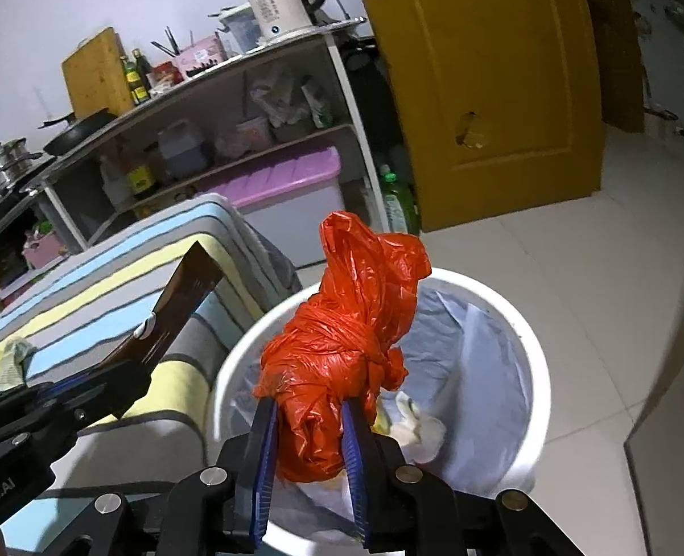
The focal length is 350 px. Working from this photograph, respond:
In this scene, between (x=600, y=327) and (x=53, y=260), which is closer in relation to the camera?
(x=600, y=327)

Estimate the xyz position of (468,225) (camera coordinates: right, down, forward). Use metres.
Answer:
(0.445, -0.191, 1.167)

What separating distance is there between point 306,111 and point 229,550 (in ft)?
4.027

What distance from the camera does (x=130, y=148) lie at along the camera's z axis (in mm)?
1109

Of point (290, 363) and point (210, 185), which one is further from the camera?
point (210, 185)

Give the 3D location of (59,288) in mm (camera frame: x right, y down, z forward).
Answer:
(-448, 2, 427)

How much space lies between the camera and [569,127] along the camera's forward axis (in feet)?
3.227

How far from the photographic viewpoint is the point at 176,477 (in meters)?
0.155

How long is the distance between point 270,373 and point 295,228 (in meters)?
0.995

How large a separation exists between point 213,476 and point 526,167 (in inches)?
50.60

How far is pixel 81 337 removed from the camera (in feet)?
0.956

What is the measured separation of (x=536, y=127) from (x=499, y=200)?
30.6 centimetres

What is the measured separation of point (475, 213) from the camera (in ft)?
3.774

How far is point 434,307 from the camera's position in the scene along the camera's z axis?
30.3 centimetres

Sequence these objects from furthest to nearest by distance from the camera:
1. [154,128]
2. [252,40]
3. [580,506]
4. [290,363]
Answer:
[154,128] > [252,40] > [580,506] > [290,363]

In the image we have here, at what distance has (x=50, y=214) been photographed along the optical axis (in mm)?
871

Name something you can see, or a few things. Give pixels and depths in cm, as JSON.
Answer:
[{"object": "crumpled paper scrap", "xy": [9, 363], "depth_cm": 25.9}, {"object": "wrapper", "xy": [177, 303], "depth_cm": 15.4}, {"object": "knotted red plastic bag", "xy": [342, 349], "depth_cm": 12.0}]

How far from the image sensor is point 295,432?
4.17 inches
